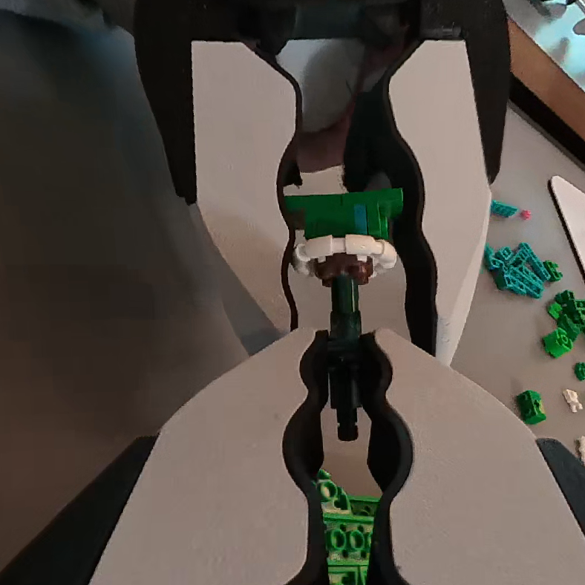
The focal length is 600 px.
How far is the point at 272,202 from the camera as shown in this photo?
162mm

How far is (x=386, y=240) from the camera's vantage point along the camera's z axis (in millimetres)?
155

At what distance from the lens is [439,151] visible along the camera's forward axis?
0.544 feet

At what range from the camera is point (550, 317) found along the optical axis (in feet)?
1.287

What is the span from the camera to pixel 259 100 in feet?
0.539

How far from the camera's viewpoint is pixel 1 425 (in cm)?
16.3
